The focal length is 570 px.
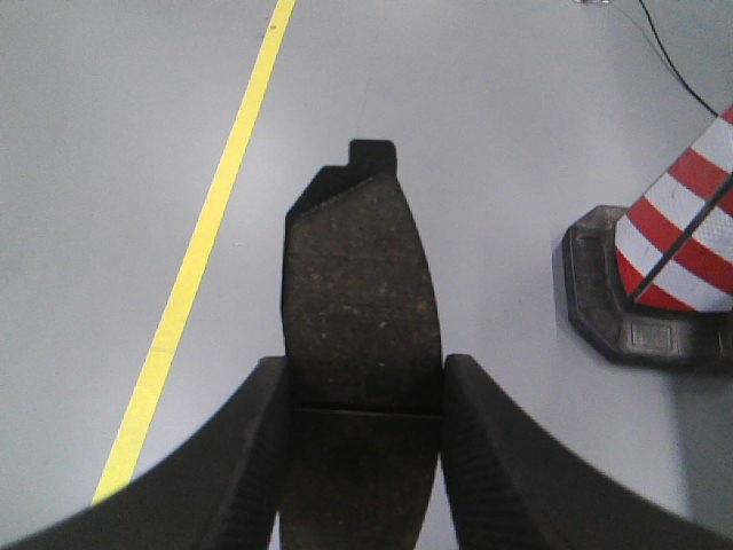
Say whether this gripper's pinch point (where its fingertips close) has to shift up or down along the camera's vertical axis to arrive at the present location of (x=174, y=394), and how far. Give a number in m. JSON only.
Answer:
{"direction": "down", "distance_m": 0.244}

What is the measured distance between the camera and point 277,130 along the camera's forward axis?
153.2 cm

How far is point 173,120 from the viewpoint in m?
1.54

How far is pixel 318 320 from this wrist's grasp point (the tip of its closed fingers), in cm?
1.9

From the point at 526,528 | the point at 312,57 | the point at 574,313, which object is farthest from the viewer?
the point at 312,57

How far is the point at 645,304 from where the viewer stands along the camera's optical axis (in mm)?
1128

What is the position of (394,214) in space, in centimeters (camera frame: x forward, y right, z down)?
(11.8, 0.6, -0.9)

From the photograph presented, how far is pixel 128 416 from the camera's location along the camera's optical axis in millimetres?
1092

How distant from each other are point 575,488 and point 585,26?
1987 millimetres

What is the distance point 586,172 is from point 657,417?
24.92 inches

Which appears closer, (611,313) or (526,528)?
(526,528)

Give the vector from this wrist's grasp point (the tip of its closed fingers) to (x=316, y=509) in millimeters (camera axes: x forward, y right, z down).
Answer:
(7, -11, 27)

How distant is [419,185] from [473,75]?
457 mm

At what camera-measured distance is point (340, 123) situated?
1.55 meters

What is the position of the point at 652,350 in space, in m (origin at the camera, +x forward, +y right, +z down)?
(1.120, 0.563, 0.186)

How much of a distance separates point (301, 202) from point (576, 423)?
3.636ft

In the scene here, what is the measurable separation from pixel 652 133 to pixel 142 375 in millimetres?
1397

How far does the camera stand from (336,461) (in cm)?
12.5

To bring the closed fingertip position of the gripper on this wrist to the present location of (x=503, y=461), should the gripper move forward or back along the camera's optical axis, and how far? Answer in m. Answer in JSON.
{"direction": "back", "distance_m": 0.042}

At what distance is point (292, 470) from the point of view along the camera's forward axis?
0.12 m

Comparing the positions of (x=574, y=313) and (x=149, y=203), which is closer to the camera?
(x=574, y=313)

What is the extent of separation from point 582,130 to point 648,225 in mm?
533

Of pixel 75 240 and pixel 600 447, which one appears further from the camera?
pixel 75 240

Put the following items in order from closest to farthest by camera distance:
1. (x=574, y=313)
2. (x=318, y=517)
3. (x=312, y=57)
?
(x=318, y=517) → (x=574, y=313) → (x=312, y=57)

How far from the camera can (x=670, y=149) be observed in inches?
59.04

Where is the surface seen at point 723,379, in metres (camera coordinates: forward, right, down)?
(1.142, 0.716, 0.249)

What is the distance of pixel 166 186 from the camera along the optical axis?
1.41 metres
